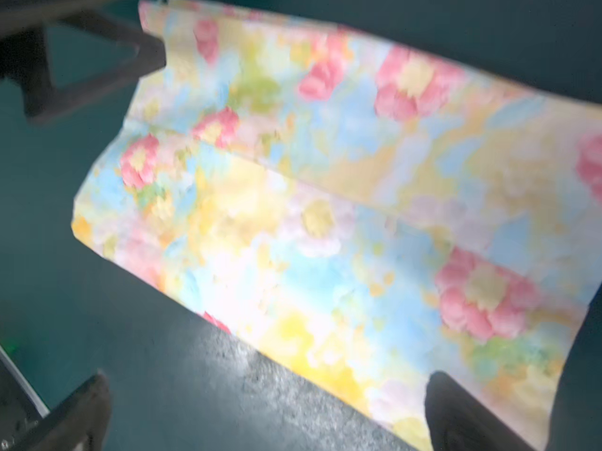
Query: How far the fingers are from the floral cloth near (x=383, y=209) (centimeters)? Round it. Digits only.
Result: 14
